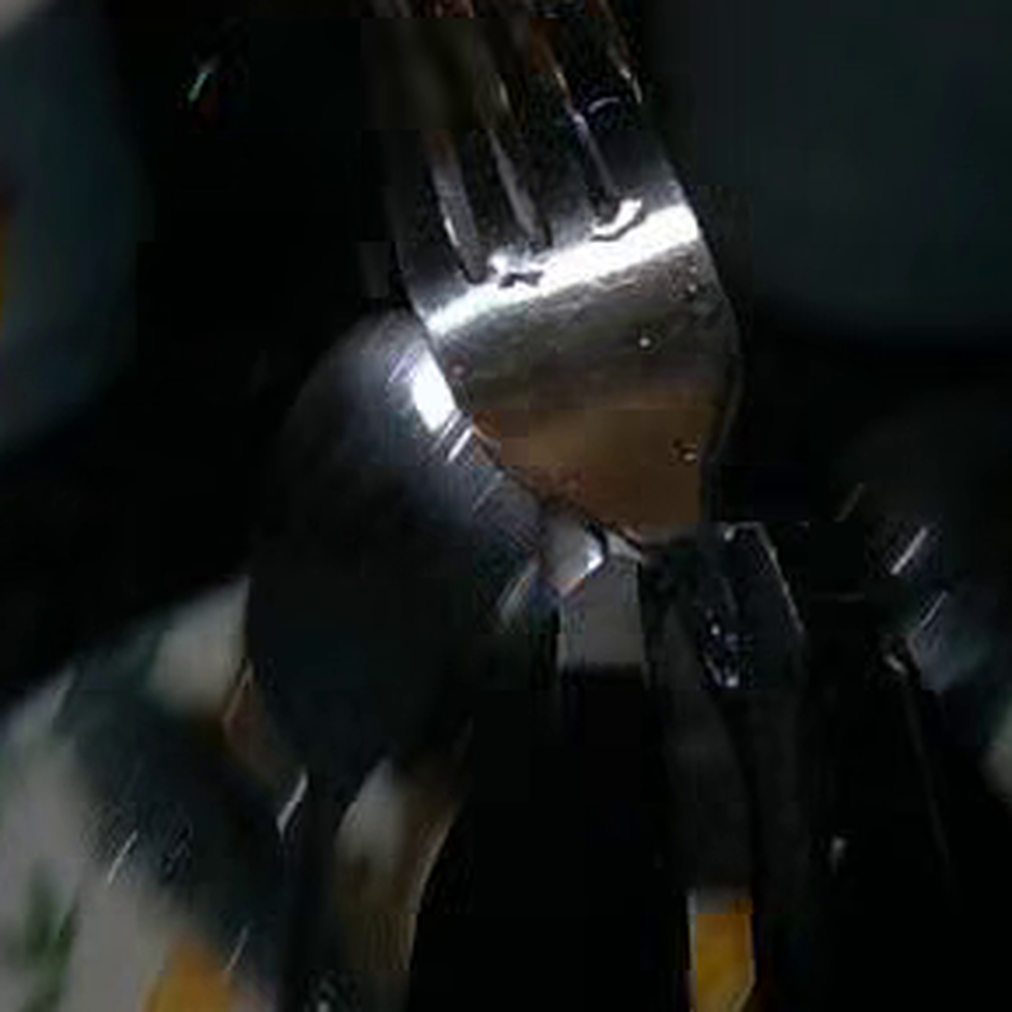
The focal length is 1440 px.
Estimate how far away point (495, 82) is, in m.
0.129
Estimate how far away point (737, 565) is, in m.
0.106
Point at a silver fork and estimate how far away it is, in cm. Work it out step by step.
Position in the image: (558, 271)
Opposite edges: (389, 149), (627, 55)
Apparent size = sqrt((627 - 389)**2 + (149 - 55)**2) = 256 px
True size ~ 2.3 cm
Depth = focal length * true size / apparent size = 1440 * 2.3 / 256 = 12.9 cm
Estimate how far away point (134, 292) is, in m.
0.269
